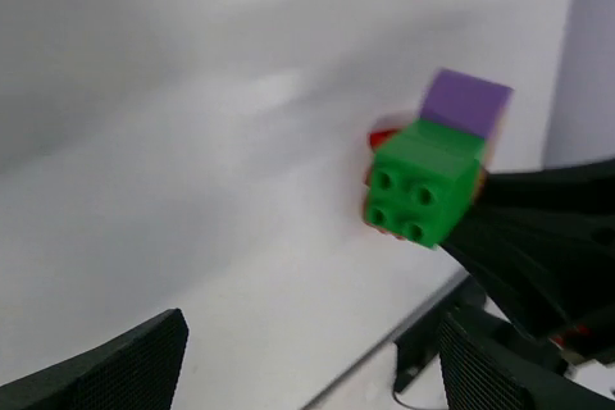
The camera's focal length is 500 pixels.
**Question:** If a horizontal line swept up the image from its bottom edge, which would it touch first, the purple curved lego at <465, 103> or the green brick at <426, 167>?
**Answer:** the green brick

**Question:** If the camera were level and pointing due south, would the green brick at <426, 167> be toward the east or west?
**Answer:** west

